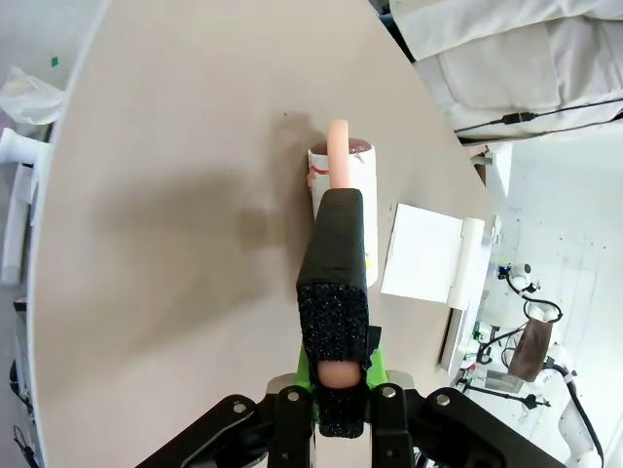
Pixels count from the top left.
the table located at (175, 194) depth from viewpoint (cm) ... 16.6
nearer to lens (point (498, 36) / point (330, 337)) ... point (330, 337)
viewer distance to point (28, 295) (cm) ... 11.4
point (48, 224) depth value (cm) ... 11.6
depth reading for point (549, 222) (cm) ... 316.2
